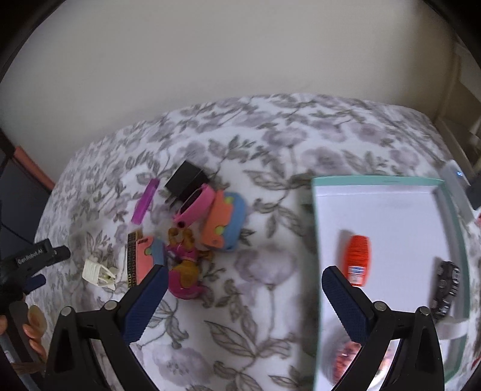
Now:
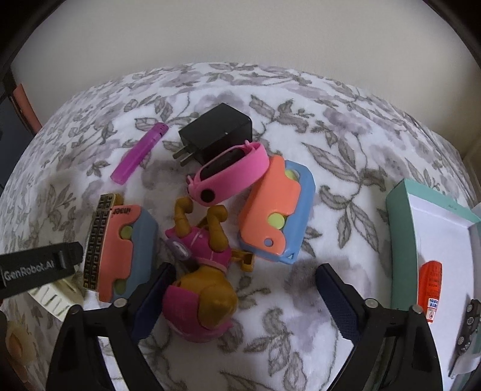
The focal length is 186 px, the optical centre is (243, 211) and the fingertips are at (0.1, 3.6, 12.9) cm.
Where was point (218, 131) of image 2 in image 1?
[184, 183]
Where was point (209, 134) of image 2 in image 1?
[180, 185]
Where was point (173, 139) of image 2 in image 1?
[164, 188]
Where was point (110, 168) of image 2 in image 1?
[129, 215]
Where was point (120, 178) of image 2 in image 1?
[137, 220]
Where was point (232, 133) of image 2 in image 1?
[194, 181]
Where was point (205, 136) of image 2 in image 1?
[178, 187]
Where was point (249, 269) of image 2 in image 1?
[211, 258]
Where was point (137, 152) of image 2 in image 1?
[144, 202]
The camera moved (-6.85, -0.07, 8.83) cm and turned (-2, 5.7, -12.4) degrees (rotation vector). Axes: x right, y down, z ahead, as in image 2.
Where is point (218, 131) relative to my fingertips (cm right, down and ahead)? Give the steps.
In image 1: (184, 183)
Lens distortion: small
With the camera's turn undone = (184, 183) rotated by (2, -5.7, 12.4) degrees = (171, 161)
Shift in x = 171 - 218 = -47 px
Pixels from centre = 171 - 243 = -72 px
Depth = (focal length * move right - pixels from centre * move ahead) / shift = (186 * (-6.85) - (-72) * 8.83) / (-47) = (-1274.1 - (-635.76)) / (-47) = -638.34 / (-47) = 13.6 cm
Right of the camera: about -2.0 cm
Down from the camera: about -6.3 cm
Offset = (right, down, depth) - fingertips = (-2.0, -6.3, 13.6) - (0.1, 3.6, 12.9) = (-2.1, -9.9, 0.7) cm
Between the fingers? no
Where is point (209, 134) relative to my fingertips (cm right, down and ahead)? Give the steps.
In image 1: (180, 185)
Lens distortion: small
With the camera's turn undone = (180, 185) rotated by (2, -5.7, 12.4) degrees = (166, 162)
Shift in x = 166 - 209 = -43 px
Pixels from centre = 166 - 243 = -77 px
Depth = (focal length * move right - pixels from centre * move ahead) / shift = (186 * (-6.85) - (-77) * 8.83) / (-43) = (-1274.1 - (-679.91)) / (-43) = -594.19 / (-43) = 13.8 cm
Right of the camera: about -2.8 cm
Down from the camera: about -6.2 cm
Offset = (right, down, depth) - fingertips = (-2.8, -6.2, 13.8) - (0.1, 3.6, 12.9) = (-2.9, -9.8, 0.9) cm
Between the fingers? no
